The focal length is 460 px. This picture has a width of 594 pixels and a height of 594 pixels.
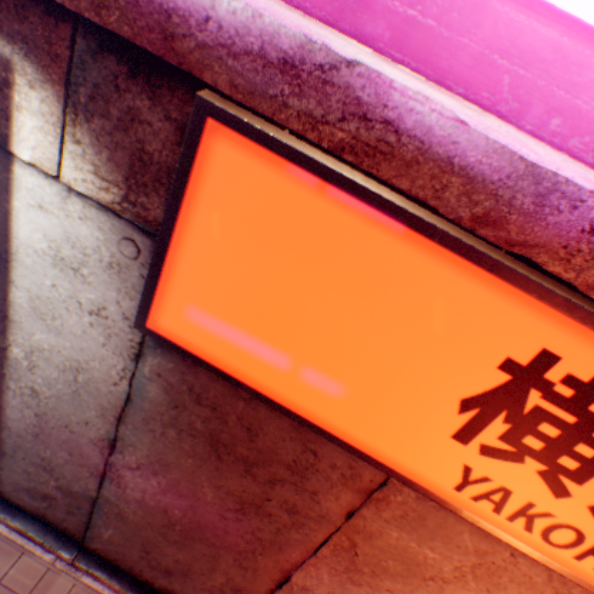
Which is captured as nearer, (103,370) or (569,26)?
(569,26)

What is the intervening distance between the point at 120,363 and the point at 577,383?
3.10 m

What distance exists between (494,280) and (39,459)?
4.83 metres

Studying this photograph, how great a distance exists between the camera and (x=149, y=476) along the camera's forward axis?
436 centimetres

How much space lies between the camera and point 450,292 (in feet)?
7.33

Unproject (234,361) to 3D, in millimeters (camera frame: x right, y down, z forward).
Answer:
(-394, 406, 2993)

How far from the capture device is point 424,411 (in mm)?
2694

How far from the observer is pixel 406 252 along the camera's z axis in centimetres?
220

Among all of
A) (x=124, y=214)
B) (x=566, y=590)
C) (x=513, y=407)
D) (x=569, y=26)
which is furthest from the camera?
(x=566, y=590)

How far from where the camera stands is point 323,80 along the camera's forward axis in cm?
185

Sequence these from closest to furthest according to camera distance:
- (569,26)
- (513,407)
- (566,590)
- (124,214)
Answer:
(569,26) → (513,407) → (124,214) → (566,590)

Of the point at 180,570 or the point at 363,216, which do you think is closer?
the point at 363,216

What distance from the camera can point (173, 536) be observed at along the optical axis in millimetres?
4804

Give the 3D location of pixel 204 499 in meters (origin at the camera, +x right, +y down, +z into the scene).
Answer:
(-0.81, 1.79, 4.26)

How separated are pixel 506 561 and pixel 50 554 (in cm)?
505

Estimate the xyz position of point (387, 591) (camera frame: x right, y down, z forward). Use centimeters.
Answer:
(79, 253, 412)

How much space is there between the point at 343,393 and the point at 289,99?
1726 millimetres

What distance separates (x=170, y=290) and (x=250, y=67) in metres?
1.44

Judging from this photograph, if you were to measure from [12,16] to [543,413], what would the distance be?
11.4ft

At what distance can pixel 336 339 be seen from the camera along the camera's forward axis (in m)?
2.62

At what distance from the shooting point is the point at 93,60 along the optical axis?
91.0 inches

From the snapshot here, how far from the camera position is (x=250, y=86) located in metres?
1.96
